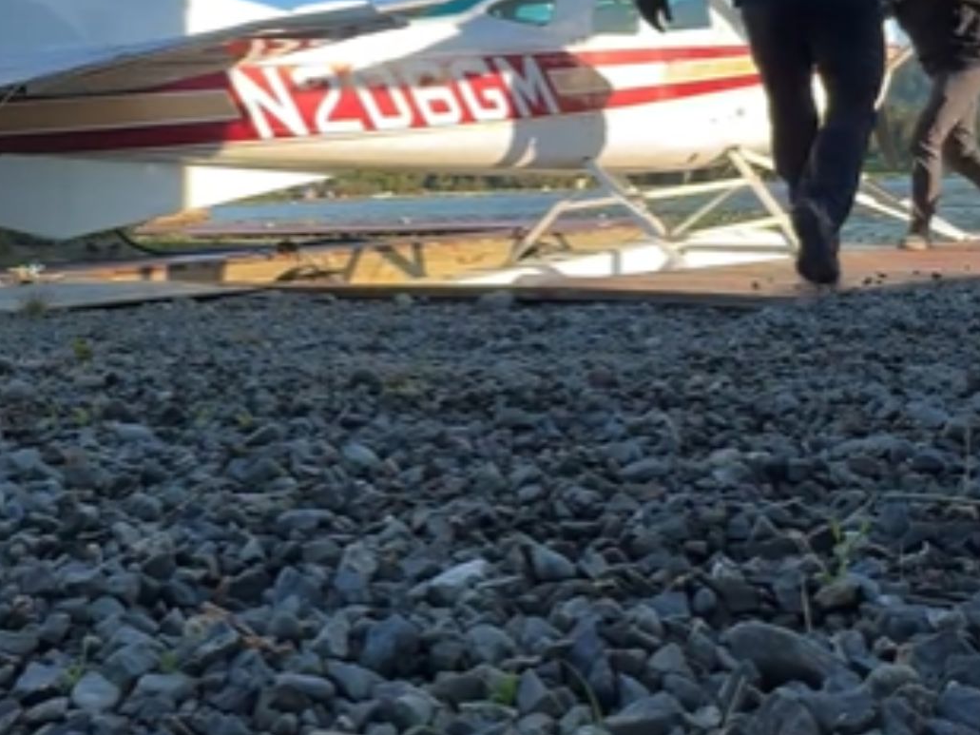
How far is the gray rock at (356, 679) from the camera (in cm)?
116.2
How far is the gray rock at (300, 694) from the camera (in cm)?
113.1
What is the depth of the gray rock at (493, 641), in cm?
122.9
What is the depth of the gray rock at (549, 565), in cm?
145.6
